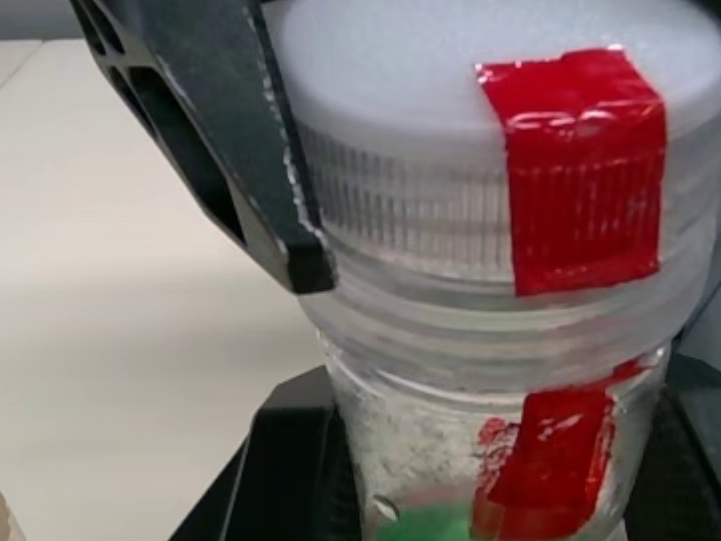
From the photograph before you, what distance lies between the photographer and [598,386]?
60 millimetres

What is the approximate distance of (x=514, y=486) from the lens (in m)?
0.068

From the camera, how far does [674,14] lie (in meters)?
0.061

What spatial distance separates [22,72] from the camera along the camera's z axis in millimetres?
602

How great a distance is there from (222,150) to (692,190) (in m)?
0.034

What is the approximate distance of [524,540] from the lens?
0.237 feet

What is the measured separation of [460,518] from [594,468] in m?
0.014

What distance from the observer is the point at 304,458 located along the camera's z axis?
66 mm

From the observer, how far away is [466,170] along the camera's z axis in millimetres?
54

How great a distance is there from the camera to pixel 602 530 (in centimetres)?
7.2

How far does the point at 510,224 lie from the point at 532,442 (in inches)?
0.83

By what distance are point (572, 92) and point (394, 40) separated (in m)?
0.015

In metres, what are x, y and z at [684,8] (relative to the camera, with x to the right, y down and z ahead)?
(0.025, -0.020, 0.061)

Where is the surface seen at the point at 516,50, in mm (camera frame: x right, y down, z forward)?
(12, -17, 60)

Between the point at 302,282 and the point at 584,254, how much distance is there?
0.020 meters

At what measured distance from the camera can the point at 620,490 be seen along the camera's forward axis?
0.227ft

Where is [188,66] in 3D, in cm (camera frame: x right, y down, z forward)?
(-1.2, -1.5, 5.8)
